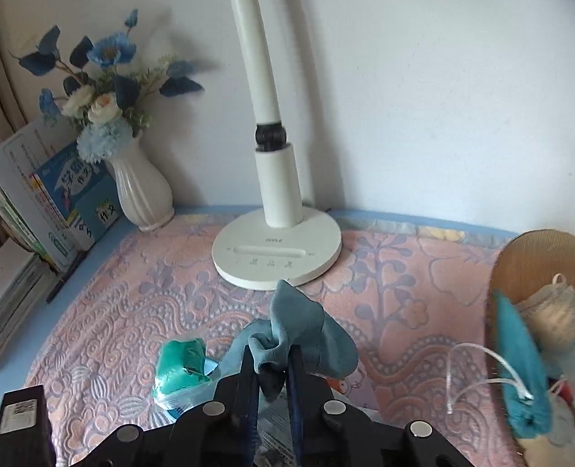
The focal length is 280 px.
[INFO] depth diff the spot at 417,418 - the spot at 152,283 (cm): -16.0
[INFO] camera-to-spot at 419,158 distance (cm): 31.5
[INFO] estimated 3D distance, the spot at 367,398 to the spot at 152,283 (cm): 28.2
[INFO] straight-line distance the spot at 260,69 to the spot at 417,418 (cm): 34.7
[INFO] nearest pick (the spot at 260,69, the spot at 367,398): spot at 367,398
